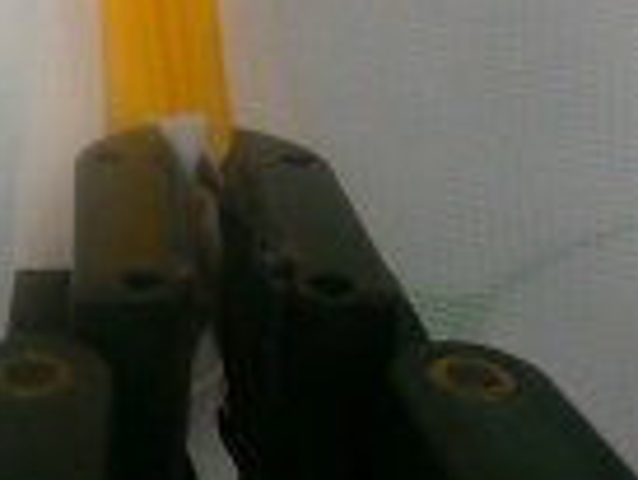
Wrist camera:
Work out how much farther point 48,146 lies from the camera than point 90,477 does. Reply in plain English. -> Depth difference is 0.039 meters.
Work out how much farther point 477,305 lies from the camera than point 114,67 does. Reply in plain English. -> Depth difference is 0.028 meters.
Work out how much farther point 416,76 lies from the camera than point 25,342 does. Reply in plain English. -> Depth difference is 0.054 meters.
